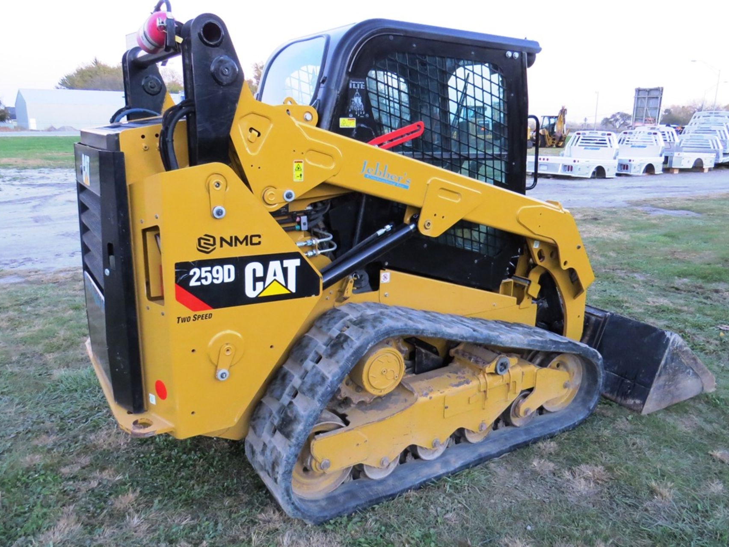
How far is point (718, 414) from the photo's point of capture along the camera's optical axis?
420 cm

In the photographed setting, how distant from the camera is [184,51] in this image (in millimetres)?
2583

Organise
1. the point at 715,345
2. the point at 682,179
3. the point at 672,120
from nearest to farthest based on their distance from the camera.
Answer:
the point at 715,345 → the point at 682,179 → the point at 672,120

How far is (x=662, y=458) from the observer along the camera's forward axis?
369cm

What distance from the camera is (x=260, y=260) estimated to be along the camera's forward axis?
2.82 m

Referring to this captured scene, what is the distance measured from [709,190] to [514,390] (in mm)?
16584

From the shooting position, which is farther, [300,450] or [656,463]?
[656,463]

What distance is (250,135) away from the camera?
108 inches

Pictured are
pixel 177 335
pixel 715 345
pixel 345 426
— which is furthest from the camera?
pixel 715 345

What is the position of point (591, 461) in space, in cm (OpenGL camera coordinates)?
(136, -113, -365)

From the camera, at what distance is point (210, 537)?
116 inches

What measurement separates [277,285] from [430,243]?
1099 millimetres

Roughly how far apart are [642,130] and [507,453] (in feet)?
77.6

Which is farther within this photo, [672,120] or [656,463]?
[672,120]

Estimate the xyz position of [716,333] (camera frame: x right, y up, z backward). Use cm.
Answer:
(328, -56, -564)

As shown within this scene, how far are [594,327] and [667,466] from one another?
1269mm

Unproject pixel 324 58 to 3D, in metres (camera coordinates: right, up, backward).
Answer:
(-0.21, 1.15, -3.27)

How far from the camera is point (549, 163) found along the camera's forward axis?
66.6 ft

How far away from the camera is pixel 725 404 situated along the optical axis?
431 centimetres

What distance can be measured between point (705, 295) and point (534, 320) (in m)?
3.71

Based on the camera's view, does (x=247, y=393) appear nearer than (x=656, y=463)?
Yes

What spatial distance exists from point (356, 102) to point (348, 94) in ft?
0.20

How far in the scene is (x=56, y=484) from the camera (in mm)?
3378
